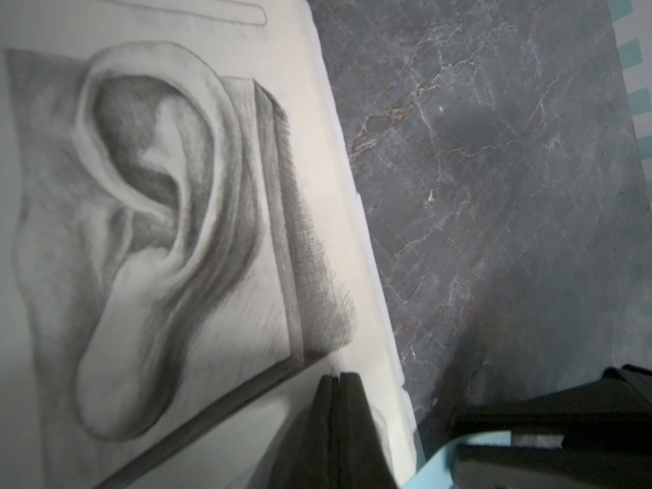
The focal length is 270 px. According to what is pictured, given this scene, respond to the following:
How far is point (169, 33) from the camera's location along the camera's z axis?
0.082 meters

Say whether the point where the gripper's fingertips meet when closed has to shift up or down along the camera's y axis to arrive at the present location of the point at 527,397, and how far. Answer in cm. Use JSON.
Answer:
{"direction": "down", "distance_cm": 4.3}

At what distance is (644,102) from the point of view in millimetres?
345

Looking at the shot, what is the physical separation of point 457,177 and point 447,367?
9.6 cm

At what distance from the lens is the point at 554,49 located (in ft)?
0.725

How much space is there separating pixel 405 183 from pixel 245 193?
0.080 meters

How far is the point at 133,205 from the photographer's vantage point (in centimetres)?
7.2

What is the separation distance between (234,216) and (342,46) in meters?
0.089

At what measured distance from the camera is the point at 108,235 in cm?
6.9

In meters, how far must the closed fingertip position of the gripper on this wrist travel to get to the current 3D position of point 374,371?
0.024

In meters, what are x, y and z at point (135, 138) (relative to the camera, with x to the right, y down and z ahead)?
(-0.050, -0.026, 0.073)

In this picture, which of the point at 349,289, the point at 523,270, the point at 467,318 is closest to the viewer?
the point at 349,289

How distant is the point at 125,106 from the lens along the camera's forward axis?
0.072 m

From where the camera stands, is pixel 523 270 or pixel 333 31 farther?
pixel 523 270

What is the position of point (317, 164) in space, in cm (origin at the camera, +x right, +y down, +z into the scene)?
(-0.3, -2.9, 10.4)

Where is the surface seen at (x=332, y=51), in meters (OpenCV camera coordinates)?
(0.003, -0.078, 0.116)

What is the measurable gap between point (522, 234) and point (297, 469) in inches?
7.47

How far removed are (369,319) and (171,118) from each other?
3.67 inches

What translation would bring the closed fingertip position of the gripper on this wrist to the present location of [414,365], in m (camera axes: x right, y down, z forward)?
(0.038, 0.006, 0.033)

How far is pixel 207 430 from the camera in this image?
0.251 feet

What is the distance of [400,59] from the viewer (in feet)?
0.446

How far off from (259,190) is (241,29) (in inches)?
2.18

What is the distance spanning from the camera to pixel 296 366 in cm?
9.3

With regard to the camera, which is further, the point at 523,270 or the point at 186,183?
the point at 523,270

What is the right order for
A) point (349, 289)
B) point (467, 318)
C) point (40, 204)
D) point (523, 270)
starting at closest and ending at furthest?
point (40, 204)
point (349, 289)
point (467, 318)
point (523, 270)

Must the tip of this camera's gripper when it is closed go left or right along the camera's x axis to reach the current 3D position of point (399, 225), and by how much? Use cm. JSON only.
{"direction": "right", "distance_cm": 3.2}

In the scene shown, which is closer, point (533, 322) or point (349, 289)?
point (349, 289)
